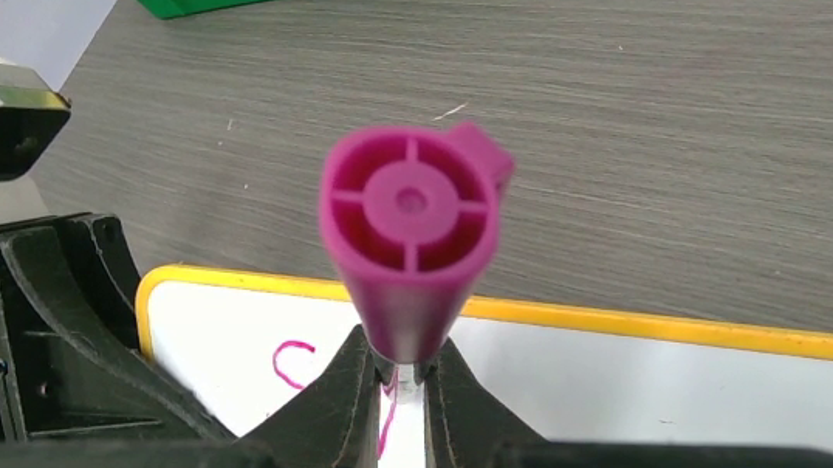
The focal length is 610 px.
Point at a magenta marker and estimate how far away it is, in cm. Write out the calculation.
Location: (409, 196)
Edge pixels: (321, 219), (492, 256)
Size in pixels = sqrt((492 - 321)^2 + (256 - 219)^2) = 175 px
True size: about 1.7 cm
Distance from the camera = focal length * true size / size in pixels = 610 * 1.7 / 175 = 5.9 cm
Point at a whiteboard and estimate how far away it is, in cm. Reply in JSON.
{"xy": [214, 327], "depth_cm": 22.5}
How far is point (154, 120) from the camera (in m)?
0.515
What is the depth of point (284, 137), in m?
0.450
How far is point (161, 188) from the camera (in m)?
0.479
